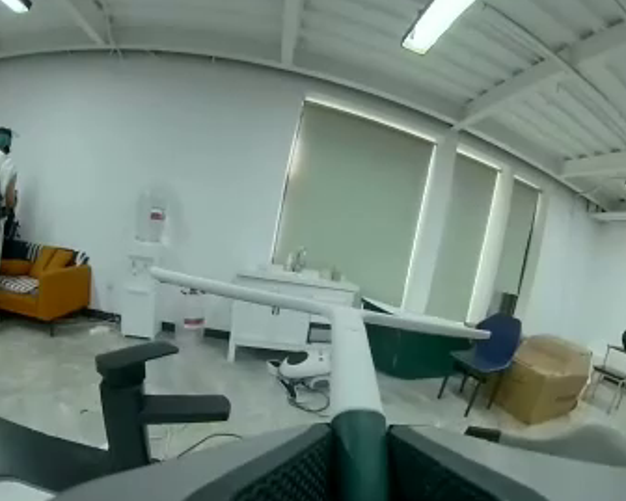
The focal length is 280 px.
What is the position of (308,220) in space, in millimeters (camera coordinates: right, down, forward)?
(-54, -319, 3034)

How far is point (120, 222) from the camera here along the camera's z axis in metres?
2.70

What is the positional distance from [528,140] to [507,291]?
7.094 feet

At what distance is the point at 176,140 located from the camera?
273.8cm

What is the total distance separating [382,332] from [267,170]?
199.8cm

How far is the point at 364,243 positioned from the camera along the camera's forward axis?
10.262 feet

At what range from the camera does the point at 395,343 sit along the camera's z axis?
2.44 metres

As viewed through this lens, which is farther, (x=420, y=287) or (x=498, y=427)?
(x=420, y=287)

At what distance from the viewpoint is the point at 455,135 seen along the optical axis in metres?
3.09

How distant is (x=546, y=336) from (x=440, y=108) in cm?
272.0

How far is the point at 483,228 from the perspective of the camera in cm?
330.2

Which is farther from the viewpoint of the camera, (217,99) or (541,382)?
(217,99)

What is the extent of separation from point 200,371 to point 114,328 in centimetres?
118.6

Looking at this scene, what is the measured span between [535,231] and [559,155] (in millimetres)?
1175

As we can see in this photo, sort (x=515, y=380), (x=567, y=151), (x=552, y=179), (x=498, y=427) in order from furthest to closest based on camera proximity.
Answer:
(x=552, y=179)
(x=567, y=151)
(x=515, y=380)
(x=498, y=427)

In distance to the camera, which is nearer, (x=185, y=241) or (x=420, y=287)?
(x=185, y=241)

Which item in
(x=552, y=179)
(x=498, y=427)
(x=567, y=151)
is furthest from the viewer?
(x=552, y=179)

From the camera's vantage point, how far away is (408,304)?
3.18m

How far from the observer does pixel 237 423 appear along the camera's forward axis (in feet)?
5.03

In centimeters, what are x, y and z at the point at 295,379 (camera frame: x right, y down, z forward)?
(-16.4, 100.1, 207.9)

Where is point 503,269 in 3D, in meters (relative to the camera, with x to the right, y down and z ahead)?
(2.700, 0.214, 3.417)

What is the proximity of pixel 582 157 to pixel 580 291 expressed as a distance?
231.1cm

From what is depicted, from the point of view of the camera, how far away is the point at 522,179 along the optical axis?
3.28 m
